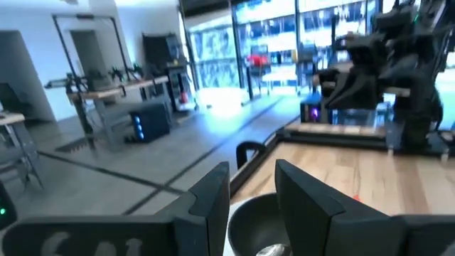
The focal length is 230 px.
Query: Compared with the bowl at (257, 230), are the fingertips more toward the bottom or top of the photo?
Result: top
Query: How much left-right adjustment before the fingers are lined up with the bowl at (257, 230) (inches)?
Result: 1.2 inches right
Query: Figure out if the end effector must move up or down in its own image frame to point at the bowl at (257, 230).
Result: down
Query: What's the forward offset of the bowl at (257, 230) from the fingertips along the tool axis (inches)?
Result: about 7.1 inches
